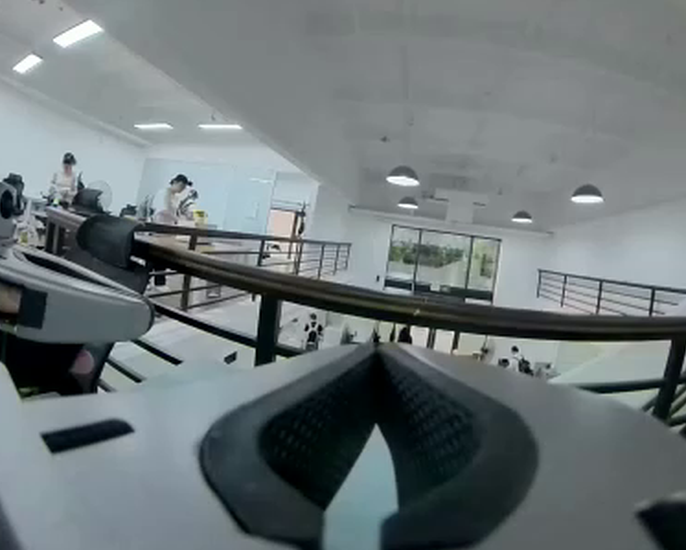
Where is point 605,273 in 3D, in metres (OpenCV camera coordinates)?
(5.182, 0.250, 4.174)

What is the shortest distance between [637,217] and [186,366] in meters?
6.303

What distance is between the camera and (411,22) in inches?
85.35

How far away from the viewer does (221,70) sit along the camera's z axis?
199.7 cm

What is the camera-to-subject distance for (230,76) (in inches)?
83.33

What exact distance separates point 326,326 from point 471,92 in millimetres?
6941

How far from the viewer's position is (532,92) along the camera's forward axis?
271.7cm

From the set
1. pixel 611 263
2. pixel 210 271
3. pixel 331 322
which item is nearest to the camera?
pixel 210 271

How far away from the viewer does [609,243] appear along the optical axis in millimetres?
4089

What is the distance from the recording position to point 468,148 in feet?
15.784

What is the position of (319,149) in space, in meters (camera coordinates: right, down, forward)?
(-0.450, -2.122, 4.429)

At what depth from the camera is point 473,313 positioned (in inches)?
27.89

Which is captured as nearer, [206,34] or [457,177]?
[206,34]

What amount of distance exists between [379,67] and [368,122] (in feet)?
5.442

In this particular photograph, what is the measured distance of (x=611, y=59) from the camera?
160.5 cm

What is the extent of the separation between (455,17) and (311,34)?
1799mm

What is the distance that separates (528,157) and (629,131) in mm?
2058

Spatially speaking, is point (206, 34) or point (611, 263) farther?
point (611, 263)

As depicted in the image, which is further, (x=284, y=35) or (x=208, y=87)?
(x=284, y=35)

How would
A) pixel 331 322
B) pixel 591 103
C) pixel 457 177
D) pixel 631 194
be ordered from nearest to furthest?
pixel 591 103
pixel 631 194
pixel 457 177
pixel 331 322

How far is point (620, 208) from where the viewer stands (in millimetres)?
3468

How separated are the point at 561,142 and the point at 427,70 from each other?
114.05 inches

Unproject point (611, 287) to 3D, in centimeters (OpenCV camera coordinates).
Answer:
(505.4, 53.8, 396.2)
